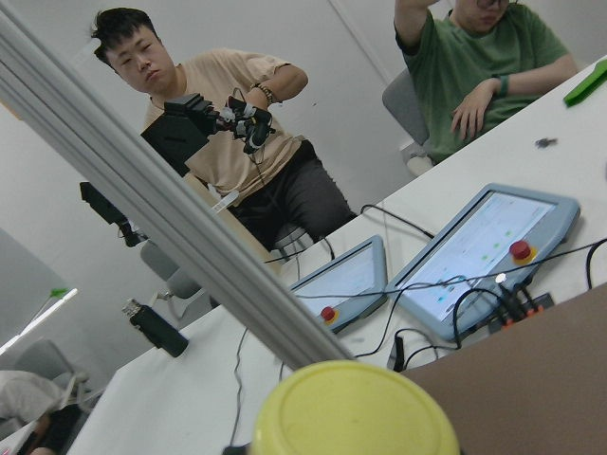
Q1. I need to know: is the spot at pixel (293, 69) over 0.6 m from the camera?
(a) Yes
(b) No
A1. a

Q2. Looking at this photo, is the spot at pixel (76, 128) farther from the camera than the spot at pixel (443, 359)?
(a) No
(b) Yes
A2. a

Q3. Which is closer to where the photo was taken from, the spot at pixel (204, 130) or the spot at pixel (302, 193)?
(a) the spot at pixel (204, 130)
(b) the spot at pixel (302, 193)
A3. a

Q4. How far is the spot at pixel (272, 37) beyond the spot at pixel (160, 80) as seen from the camera?
(a) 0.50 m
(b) 0.71 m
A4. b

